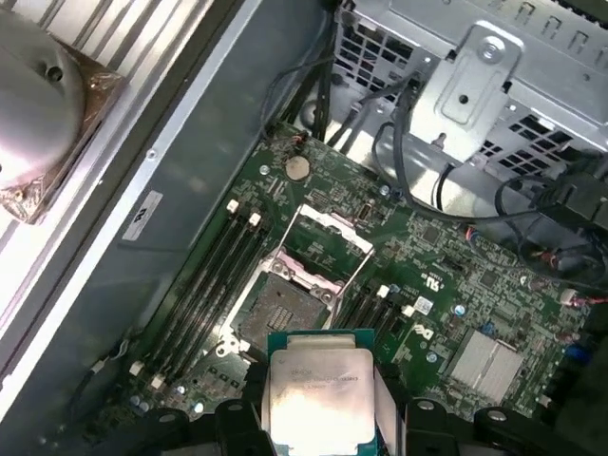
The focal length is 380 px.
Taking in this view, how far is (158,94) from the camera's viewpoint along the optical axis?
6.55 inches

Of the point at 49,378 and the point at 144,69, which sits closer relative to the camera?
the point at 49,378

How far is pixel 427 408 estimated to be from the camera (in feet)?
0.355

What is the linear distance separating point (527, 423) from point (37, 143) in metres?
0.365

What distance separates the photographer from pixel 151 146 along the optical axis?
6.53 inches

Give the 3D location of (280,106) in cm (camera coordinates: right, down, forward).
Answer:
(-1.8, -10.6, 31.9)

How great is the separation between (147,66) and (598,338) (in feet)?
1.462

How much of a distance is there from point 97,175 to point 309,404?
11.60 inches

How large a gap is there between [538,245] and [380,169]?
0.144 meters

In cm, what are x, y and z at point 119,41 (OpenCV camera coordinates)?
(-17.2, -18.0, 35.1)

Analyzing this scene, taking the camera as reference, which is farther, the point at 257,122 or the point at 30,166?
the point at 30,166

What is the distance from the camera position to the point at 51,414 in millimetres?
234

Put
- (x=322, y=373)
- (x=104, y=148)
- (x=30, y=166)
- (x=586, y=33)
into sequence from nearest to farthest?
(x=322, y=373) → (x=586, y=33) → (x=30, y=166) → (x=104, y=148)

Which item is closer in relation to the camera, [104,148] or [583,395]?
[583,395]

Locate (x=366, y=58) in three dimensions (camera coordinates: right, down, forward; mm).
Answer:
(49, -131, 283)

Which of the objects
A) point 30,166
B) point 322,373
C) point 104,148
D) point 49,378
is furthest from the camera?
point 104,148

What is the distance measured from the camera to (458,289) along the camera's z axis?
12.05 inches

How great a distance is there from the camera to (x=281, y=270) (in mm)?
302

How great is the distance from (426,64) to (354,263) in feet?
0.509

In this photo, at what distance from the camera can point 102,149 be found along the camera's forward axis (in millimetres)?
344

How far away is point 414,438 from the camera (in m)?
0.094

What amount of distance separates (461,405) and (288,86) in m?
0.294

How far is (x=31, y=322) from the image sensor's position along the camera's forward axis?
0.527 ft
